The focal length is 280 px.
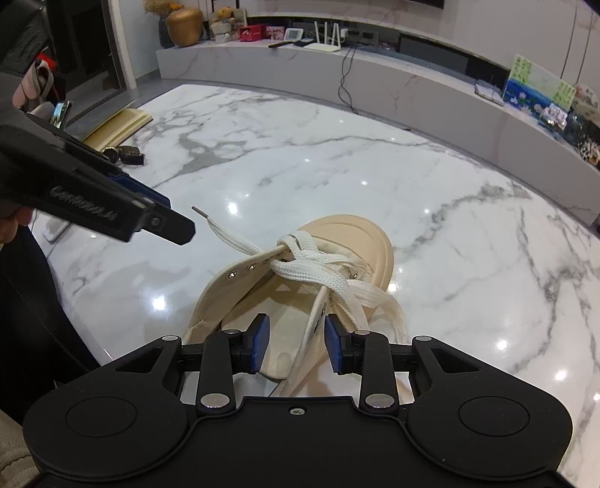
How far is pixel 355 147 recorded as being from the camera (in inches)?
17.02

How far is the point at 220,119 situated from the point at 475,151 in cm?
129.0

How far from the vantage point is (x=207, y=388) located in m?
0.061

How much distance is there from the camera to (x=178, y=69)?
1.889 metres

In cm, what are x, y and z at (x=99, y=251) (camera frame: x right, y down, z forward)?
(-26.4, -0.2, 30.6)

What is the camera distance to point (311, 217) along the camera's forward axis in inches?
13.17

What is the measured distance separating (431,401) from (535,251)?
40.5 cm

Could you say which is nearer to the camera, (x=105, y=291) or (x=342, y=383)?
(x=342, y=383)

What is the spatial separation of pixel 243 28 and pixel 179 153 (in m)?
1.818

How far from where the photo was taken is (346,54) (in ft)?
4.038

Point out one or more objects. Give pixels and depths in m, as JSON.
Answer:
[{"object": "gold-coloured book", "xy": [120, 125], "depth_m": 0.483}, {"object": "long pale ledge", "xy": [375, 75], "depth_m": 1.212}, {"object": "cream canvas shoe", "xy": [337, 240], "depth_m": 0.232}, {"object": "glossy white marble table", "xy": [337, 169], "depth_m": 0.395}]

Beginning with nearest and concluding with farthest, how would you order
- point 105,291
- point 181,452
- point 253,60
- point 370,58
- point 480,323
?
point 181,452 < point 480,323 < point 105,291 < point 370,58 < point 253,60

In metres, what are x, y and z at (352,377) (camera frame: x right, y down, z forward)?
(0.047, 0.106, 0.221)

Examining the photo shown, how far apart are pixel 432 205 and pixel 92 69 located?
11.682 ft

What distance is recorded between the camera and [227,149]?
432mm

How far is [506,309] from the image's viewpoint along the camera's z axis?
0.252 m

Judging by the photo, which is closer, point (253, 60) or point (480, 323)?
point (480, 323)

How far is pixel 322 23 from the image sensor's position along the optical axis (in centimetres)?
129.9
